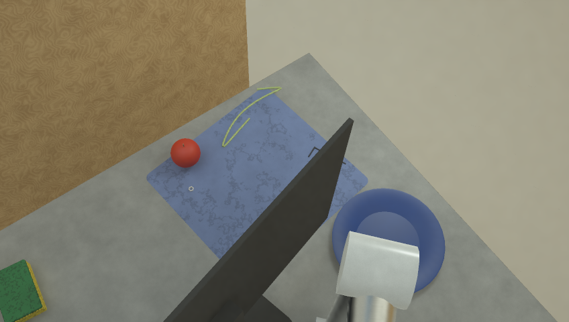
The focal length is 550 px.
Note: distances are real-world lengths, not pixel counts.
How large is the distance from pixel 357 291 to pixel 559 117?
2099mm

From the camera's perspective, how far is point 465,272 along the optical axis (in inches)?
43.35

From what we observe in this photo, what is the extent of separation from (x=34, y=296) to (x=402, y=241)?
0.716 metres

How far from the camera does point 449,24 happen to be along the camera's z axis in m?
2.539

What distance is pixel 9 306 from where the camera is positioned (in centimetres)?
101.4

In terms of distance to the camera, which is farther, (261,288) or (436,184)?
(436,184)

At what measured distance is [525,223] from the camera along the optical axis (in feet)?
6.887

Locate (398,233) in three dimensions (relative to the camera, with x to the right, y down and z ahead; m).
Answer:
(0.234, 0.149, 1.130)

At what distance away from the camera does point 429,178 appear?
217.5cm

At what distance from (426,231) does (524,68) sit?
1.616m

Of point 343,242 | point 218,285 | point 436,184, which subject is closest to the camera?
point 218,285

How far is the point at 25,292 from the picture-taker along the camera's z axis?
102.6 cm

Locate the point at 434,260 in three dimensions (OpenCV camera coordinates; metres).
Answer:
(0.298, 0.198, 1.097)

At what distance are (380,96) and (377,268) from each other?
1865 millimetres

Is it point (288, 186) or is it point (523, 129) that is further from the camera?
point (523, 129)

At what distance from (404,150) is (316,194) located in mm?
1456

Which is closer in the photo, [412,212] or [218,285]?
[218,285]

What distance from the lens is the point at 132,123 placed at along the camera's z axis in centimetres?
163.3

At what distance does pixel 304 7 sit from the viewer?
2559mm

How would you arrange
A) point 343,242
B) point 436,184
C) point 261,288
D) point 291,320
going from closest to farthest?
point 261,288 < point 291,320 < point 343,242 < point 436,184

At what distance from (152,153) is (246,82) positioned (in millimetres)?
721

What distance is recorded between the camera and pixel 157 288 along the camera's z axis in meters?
1.067

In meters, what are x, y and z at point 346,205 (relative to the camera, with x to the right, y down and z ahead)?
(0.129, 0.093, 1.143)
